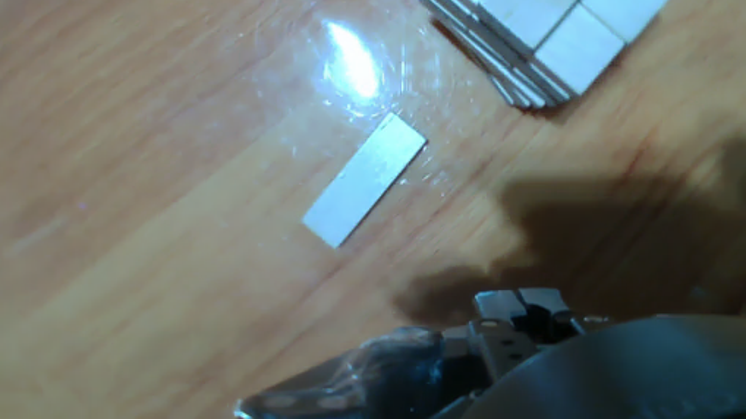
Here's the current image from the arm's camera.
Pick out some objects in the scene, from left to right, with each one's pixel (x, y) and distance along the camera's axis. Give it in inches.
1. wooden block: [386, 154], 13.9 in
2. wooden block: [581, 47], 9.3 in

